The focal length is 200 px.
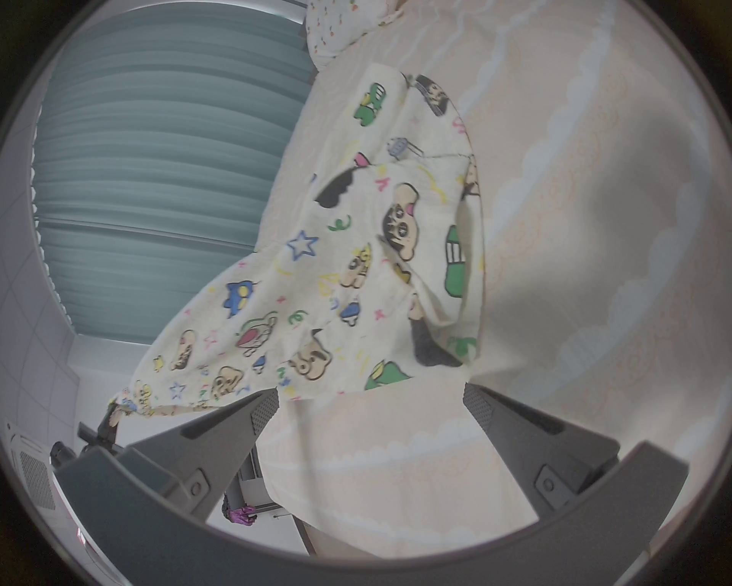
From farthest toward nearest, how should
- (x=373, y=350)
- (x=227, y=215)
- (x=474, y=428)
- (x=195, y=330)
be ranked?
(x=227, y=215) → (x=195, y=330) → (x=373, y=350) → (x=474, y=428)

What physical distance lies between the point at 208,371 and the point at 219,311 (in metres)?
0.068

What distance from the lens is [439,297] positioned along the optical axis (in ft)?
0.314

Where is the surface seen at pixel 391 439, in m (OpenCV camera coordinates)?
(0.020, 0.112, 0.129)

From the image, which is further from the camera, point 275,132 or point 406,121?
point 275,132

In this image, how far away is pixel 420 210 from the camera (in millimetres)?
106

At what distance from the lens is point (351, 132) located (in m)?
0.168

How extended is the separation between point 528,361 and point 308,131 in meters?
0.732

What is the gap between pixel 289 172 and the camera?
61.3cm

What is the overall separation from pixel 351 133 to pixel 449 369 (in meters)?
0.225

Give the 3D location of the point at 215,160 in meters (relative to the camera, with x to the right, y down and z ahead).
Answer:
(-1.013, -0.898, 0.973)

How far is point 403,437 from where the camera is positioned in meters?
0.119

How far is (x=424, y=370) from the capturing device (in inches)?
4.13

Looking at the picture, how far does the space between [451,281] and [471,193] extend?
48 millimetres

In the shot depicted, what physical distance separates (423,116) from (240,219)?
5.446ft

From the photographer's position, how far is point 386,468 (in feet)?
0.421

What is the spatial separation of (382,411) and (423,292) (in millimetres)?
100

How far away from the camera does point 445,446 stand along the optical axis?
92 mm

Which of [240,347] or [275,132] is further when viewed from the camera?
[275,132]

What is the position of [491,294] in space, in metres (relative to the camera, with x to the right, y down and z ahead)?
(0.057, 0.001, 0.080)

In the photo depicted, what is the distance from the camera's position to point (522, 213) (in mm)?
71

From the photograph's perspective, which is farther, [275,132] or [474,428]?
[275,132]

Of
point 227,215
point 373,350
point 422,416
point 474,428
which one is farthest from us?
point 227,215
